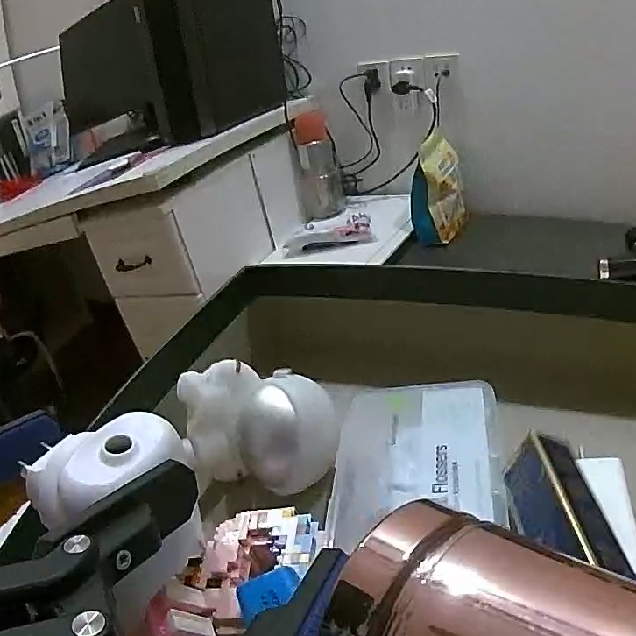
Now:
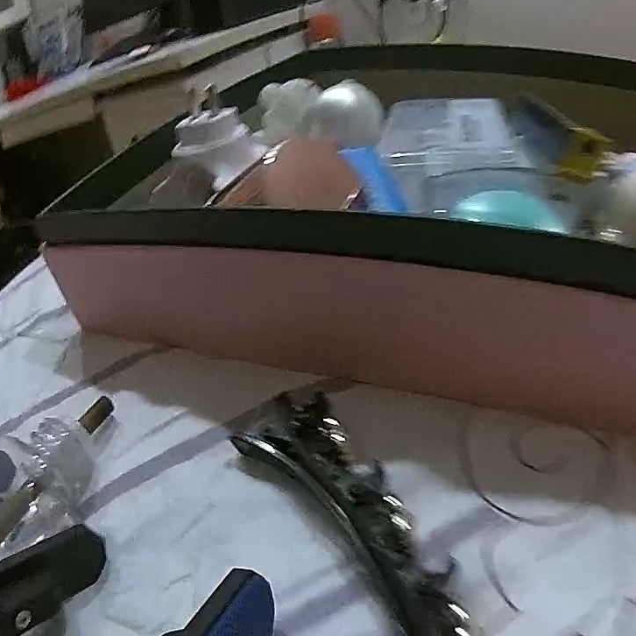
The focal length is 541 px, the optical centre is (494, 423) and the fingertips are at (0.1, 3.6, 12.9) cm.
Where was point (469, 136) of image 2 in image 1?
[446, 488]
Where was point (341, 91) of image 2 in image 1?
[280, 392]
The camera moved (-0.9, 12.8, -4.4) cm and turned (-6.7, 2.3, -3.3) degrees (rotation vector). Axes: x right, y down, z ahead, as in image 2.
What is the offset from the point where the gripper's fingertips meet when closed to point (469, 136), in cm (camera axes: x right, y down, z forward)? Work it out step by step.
Same point in image 1: (446, 488)
Lens distortion: too large to triangulate
Estimated depth ≈ 20.7 cm
Right of the camera ≈ -1.1 cm
Down from the camera ≈ -12.2 cm
From the fingertips = (right, down, depth) - fingertips = (-1.1, -12.2, 20.7) - (0.1, 3.6, 12.9) = (-1.2, -15.8, 7.8) cm
If I closed now, would that point be between the fingertips? no
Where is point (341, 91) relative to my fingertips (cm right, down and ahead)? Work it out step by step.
Same point in image 1: (280, 392)
Lens distortion: too large to triangulate
Estimated depth ≈ 22.6 cm
Right of the camera ≈ -7.7 cm
Down from the camera ≈ -16.6 cm
From the fingertips = (right, down, depth) - fingertips = (-7.7, -16.6, 22.6) - (0.1, 3.6, 12.9) = (-7.8, -20.2, 9.7) cm
If I closed now, would that point be between the fingertips? no
